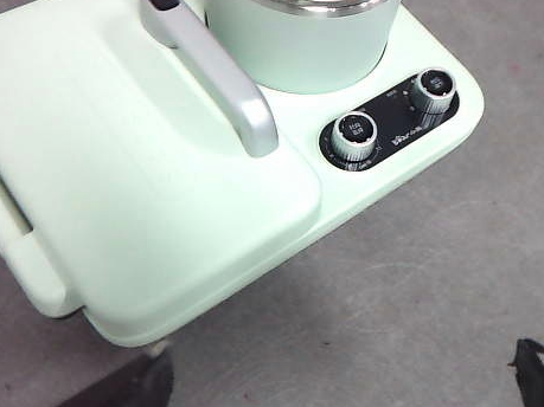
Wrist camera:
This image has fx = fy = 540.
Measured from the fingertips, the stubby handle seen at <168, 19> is 30.6 cm away.
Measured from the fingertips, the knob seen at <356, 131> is 29.3 cm away.
